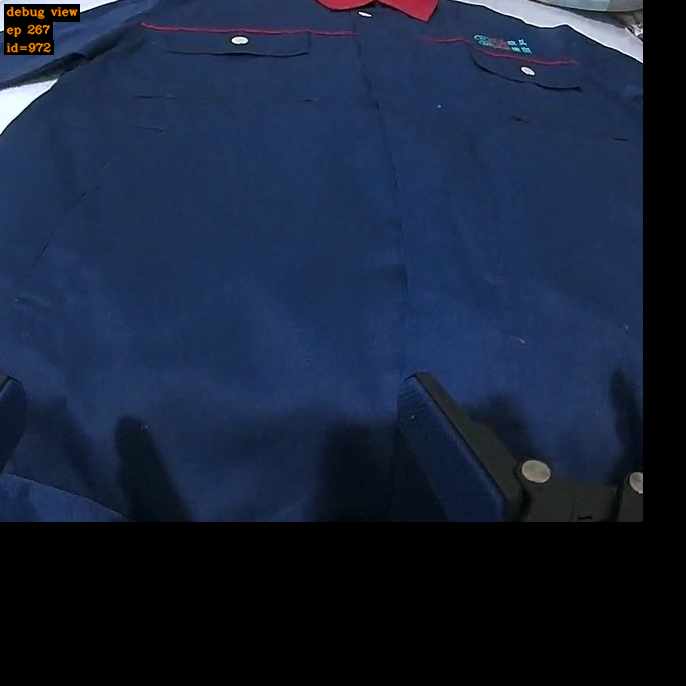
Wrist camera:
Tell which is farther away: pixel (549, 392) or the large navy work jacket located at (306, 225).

the large navy work jacket located at (306, 225)

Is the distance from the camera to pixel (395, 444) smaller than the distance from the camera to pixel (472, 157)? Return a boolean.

true

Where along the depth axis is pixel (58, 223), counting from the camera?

about 188 mm

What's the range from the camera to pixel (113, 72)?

about 281 mm

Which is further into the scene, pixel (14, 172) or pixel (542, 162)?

pixel (542, 162)

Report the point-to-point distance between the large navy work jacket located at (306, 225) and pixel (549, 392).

about 133 mm

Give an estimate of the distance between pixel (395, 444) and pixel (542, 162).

about 203 mm

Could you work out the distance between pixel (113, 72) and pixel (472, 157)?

about 257 mm

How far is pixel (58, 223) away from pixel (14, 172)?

about 58 mm

